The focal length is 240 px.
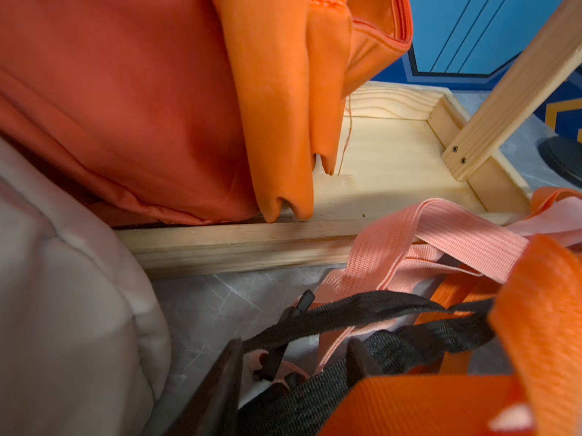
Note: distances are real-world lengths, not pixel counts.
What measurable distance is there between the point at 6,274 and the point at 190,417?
66 mm

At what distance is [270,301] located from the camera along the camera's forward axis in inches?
8.52

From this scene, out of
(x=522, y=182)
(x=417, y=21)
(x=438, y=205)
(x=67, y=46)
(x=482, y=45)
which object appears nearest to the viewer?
(x=67, y=46)

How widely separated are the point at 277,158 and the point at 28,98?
10.0 cm

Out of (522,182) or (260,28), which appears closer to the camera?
(260,28)

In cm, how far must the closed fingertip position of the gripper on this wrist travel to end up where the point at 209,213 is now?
11.9

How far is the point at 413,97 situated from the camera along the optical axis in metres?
0.367

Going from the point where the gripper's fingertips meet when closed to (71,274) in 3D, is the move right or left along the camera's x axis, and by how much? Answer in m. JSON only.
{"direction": "left", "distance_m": 0.080}

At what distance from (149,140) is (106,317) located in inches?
3.11

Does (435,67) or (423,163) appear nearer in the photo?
(423,163)

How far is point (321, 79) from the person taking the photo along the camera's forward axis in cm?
9.7

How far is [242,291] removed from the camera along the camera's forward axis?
218mm

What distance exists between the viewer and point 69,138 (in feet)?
0.365

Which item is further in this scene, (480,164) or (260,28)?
(480,164)

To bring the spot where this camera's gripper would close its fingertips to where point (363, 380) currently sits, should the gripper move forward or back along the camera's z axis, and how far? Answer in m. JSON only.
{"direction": "back", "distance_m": 0.028}

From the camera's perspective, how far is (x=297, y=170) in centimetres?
11.2

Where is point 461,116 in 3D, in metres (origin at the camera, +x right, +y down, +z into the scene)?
(0.243, -0.134, 0.338)

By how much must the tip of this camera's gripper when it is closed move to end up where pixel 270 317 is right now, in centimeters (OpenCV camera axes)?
(-2.0, 3.0, 11.3)

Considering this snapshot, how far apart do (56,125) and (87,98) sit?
0.019 metres

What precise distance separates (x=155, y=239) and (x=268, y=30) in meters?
0.151

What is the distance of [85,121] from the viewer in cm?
10.8

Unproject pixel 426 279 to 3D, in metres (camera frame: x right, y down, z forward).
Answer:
(0.134, 0.057, 0.238)

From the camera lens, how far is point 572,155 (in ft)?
1.272

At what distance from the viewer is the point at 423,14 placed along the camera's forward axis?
398 millimetres

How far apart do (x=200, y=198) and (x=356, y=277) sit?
0.125 metres

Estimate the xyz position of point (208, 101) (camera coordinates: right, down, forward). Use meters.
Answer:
(-0.045, -0.060, 0.135)

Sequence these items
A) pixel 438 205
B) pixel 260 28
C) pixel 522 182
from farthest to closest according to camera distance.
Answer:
pixel 522 182
pixel 438 205
pixel 260 28
